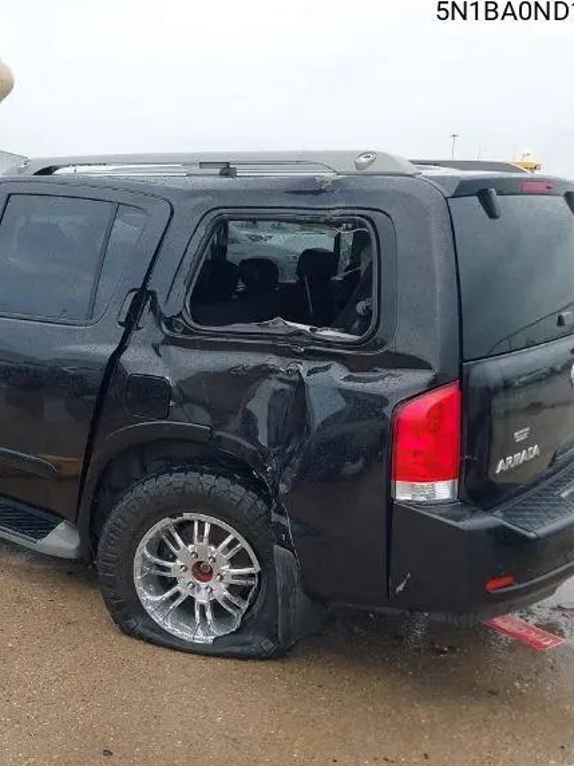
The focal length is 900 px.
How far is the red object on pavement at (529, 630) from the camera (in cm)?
362.0
